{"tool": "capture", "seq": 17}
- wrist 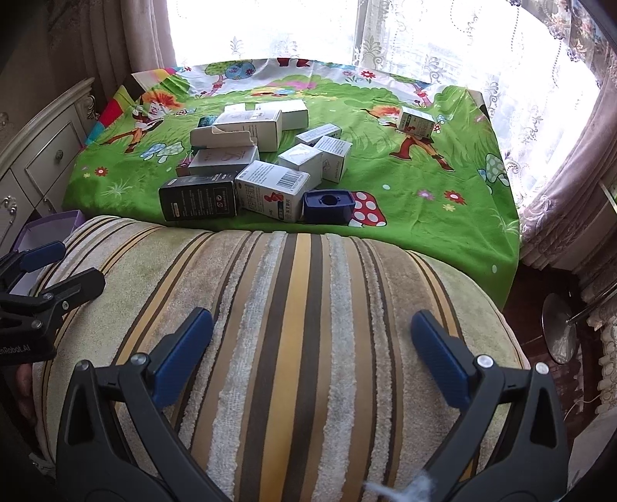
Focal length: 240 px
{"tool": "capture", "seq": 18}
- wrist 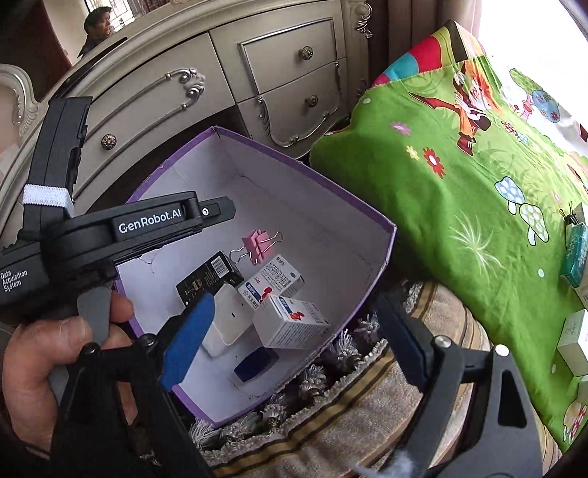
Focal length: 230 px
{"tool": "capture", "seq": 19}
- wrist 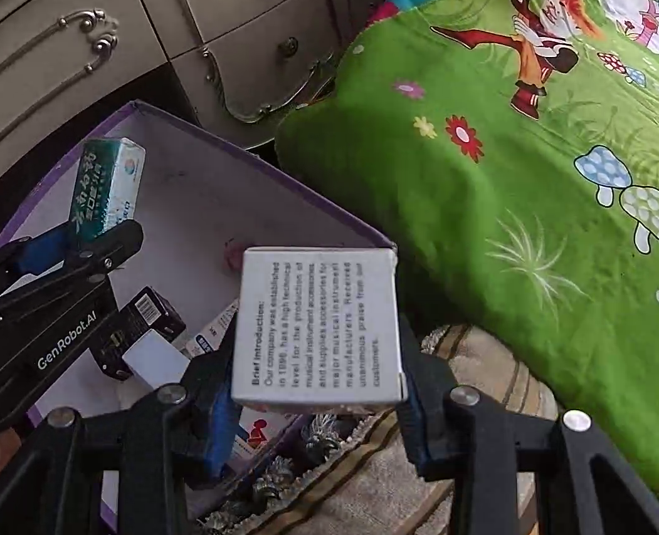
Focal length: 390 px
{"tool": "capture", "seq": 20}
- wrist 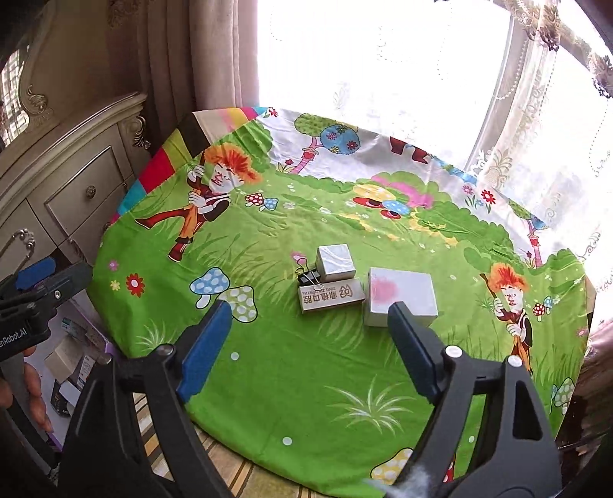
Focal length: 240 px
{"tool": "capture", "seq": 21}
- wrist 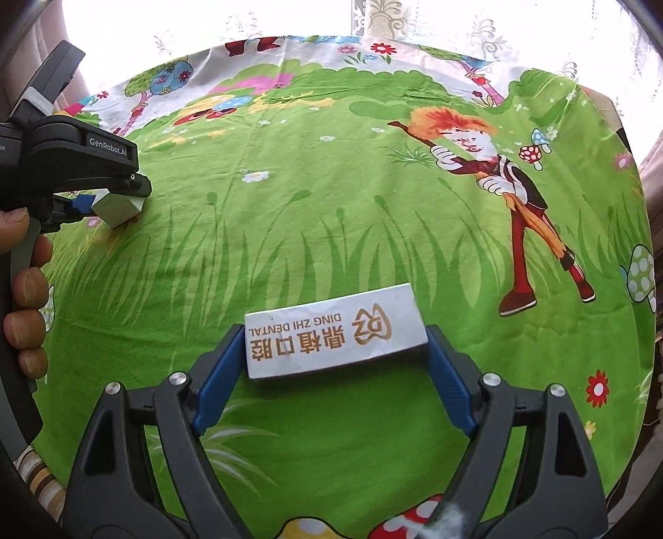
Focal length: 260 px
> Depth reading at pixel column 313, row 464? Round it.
9cm
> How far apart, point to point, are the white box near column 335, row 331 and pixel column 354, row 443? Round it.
5cm
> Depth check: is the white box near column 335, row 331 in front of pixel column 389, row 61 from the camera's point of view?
Yes
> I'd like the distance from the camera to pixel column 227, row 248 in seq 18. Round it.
34cm
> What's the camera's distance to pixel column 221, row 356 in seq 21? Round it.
9cm
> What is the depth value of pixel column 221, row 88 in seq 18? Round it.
31cm
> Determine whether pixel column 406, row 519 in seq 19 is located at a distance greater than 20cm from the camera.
No
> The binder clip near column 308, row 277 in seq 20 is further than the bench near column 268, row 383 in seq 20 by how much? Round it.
8cm
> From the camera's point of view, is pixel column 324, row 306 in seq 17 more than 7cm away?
Yes
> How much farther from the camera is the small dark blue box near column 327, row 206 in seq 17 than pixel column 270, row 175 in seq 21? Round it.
4cm
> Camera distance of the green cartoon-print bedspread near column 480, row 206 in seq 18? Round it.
18cm
